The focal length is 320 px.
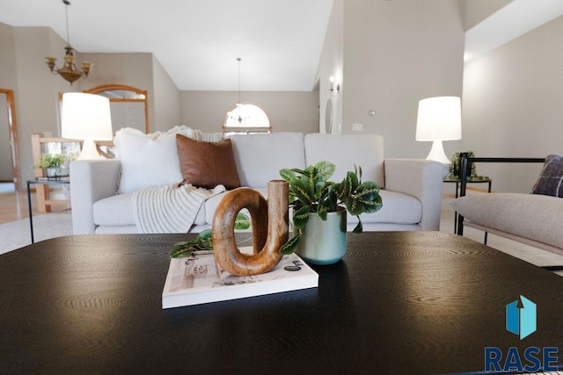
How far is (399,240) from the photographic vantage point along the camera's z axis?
1.00m

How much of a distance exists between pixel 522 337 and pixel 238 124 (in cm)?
899

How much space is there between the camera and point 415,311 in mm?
553

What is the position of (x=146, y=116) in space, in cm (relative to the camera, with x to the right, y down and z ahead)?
(-285, -151, 668)

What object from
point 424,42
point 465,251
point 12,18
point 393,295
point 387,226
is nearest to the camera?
point 393,295

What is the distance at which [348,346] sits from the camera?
45 centimetres

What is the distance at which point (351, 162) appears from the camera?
7.80 feet

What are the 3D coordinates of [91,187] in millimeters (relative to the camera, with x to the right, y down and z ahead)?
(-1101, 0, 1836)

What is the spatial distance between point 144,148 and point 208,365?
6.54ft

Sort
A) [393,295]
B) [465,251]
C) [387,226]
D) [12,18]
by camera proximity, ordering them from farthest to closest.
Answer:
[12,18] > [387,226] > [465,251] > [393,295]

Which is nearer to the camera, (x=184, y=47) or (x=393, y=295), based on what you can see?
(x=393, y=295)

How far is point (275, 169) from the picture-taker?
7.80 feet

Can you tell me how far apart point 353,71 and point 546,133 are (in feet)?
8.75

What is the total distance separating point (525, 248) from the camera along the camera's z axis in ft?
7.63

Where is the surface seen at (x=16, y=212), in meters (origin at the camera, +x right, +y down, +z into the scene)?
(-3.22, 0.31, 3.84)

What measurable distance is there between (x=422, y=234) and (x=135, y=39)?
670cm

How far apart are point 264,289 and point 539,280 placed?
591mm

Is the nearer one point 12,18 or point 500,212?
point 500,212

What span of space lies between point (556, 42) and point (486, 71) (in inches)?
52.8

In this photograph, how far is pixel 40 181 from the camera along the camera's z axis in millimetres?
2359

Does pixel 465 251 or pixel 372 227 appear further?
pixel 372 227

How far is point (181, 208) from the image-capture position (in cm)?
180

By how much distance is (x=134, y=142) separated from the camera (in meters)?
2.17
